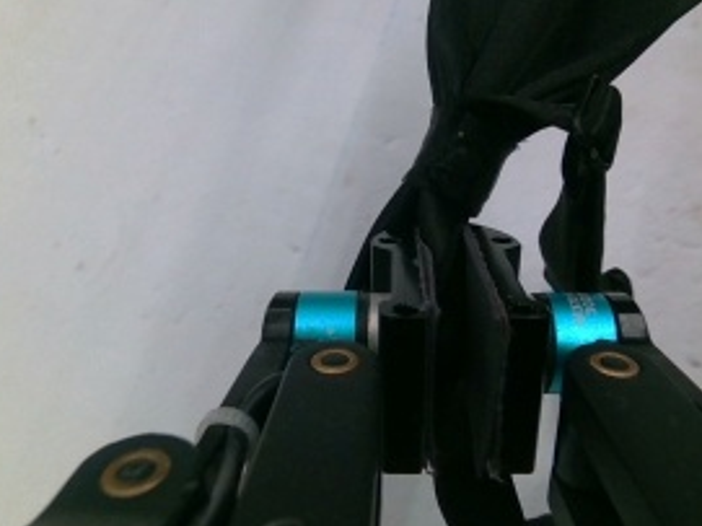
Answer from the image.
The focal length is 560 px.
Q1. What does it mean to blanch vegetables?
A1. Boil briefly, then chill quickly

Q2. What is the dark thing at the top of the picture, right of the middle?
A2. Bunched black fabric

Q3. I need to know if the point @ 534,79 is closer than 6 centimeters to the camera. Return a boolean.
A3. false

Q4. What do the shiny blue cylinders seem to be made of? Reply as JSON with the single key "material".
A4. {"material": "metal"}

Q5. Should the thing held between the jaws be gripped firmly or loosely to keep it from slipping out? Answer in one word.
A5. Firmly

